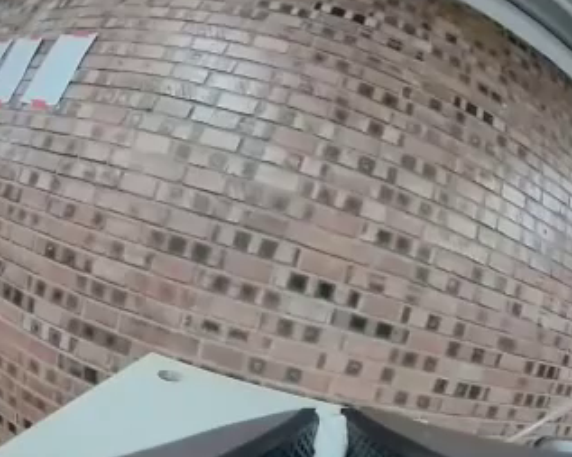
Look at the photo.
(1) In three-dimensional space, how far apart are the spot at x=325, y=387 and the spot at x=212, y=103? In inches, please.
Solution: ~33.2 inches
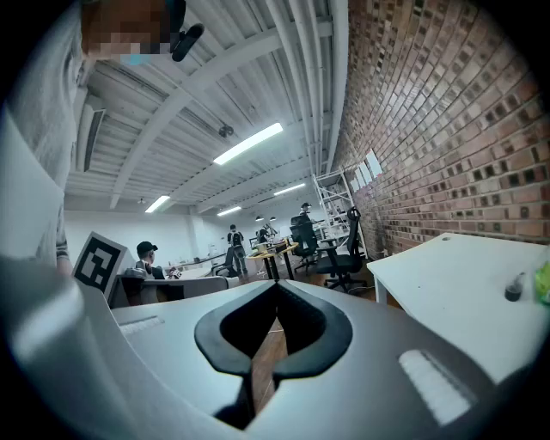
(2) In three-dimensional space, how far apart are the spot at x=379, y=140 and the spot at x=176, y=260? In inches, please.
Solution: ~214.4 inches
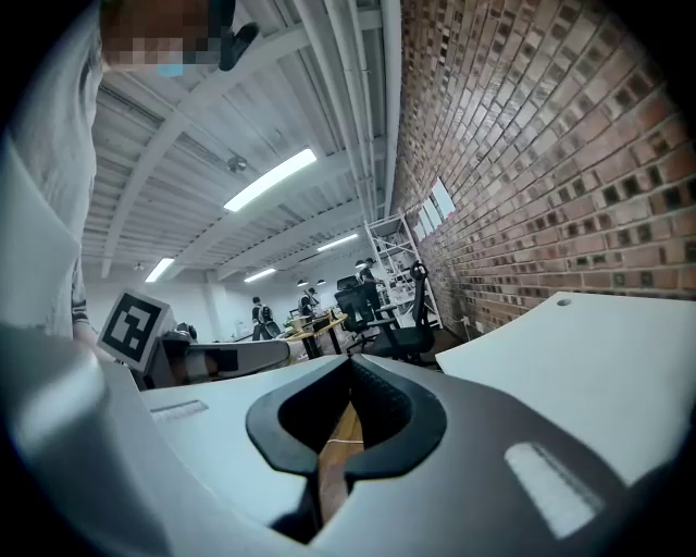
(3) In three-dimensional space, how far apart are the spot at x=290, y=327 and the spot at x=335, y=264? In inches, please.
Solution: ~90.2 inches
